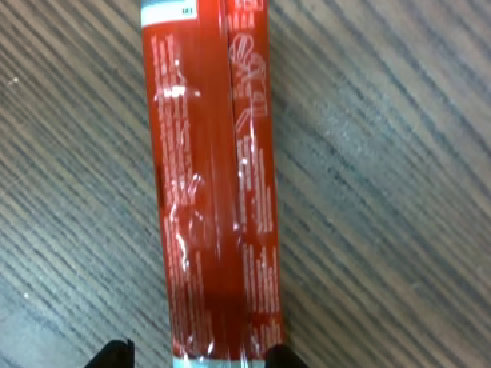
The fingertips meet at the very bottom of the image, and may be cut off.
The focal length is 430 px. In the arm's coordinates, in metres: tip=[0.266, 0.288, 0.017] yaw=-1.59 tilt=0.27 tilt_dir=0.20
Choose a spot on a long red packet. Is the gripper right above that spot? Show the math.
Long red packet: at (203, 3)
Where the gripper would land: (203, 343)
Error right in the picture ≈ -0.001 m
Error up in the picture ≈ 0.079 m
Picture right, in the arm's axes = (cos(yaw), sin(yaw)) = (cos(-1.59), sin(-1.59)) = (-0.019, -1.000)
Picture up, in the arm's axes = (-sin(yaw), cos(yaw)) = (1.000, -0.019)
Move = error right × picture right + error up × picture up = -0.001 × (-0.019, -1.000) + 0.079 × (1.000, -0.019) = (0.079, -0.001) m
Target = tip + move = (0.266, 0.288) + (0.079, -0.001) = (0.345, 0.287) m
Length of the move = √(0.079² + (-0.001)²) = 0.079 m
Lined up (within 0.02 m)? 0.079 ≥ 0.02, so no
